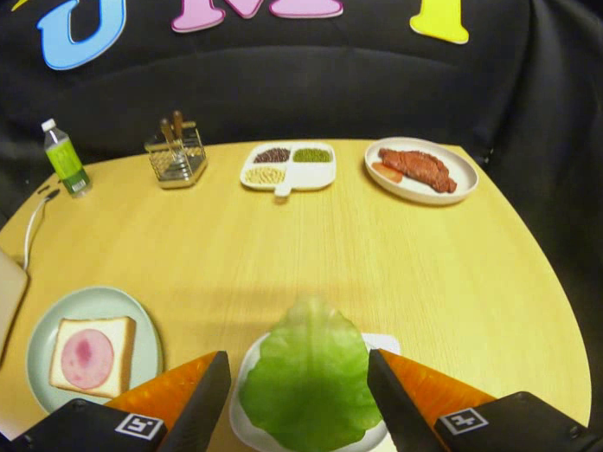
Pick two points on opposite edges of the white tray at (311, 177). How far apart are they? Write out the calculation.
Real size ~ 16.4 cm
Edges: (242, 168), (336, 168)
Size in the image = 336 - 242 = 94 px
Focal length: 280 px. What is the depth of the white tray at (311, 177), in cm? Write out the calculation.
Distance from the camera = focal length * real size / size in the image = 280 * 16.4 / 94 = 48.9 cm
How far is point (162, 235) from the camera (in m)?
0.39
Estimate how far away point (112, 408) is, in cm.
6.7
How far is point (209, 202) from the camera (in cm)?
44.5
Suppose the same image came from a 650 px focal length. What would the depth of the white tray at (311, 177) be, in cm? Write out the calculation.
Distance from the camera = focal length * real size / size in the image = 650 * 16.4 / 94 = 113.4 cm
